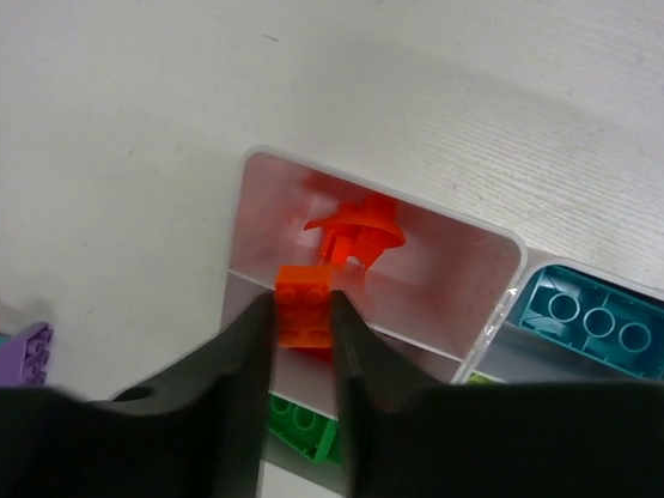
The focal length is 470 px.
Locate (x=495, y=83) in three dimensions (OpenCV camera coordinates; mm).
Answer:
(92, -93, 264)

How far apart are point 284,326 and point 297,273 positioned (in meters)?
0.016

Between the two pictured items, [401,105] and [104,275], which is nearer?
[401,105]

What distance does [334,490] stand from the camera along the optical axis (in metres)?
0.231

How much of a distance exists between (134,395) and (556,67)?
27.1 cm

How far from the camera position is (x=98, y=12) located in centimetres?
29.0

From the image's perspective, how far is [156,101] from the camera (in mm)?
291

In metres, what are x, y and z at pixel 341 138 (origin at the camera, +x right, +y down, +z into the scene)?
(0.006, -0.065, 0.279)

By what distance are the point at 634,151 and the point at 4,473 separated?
30.3 cm

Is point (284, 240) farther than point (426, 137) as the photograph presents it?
No

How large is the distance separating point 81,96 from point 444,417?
0.332 m

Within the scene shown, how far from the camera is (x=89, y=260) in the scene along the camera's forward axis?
0.310m

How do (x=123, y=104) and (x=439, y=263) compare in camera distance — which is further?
(x=123, y=104)

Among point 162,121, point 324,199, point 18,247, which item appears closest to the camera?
point 324,199

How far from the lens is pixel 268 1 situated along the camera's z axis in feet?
0.904

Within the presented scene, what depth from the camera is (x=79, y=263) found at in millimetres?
311

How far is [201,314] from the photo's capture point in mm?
303

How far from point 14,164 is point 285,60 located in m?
0.197

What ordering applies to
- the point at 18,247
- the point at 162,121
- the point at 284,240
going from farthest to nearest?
the point at 18,247 > the point at 162,121 > the point at 284,240

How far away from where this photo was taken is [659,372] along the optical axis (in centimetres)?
20.4

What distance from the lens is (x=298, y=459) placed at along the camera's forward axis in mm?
239

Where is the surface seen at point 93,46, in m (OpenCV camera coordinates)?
(-0.152, -0.129, 0.293)

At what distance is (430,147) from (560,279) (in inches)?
4.14
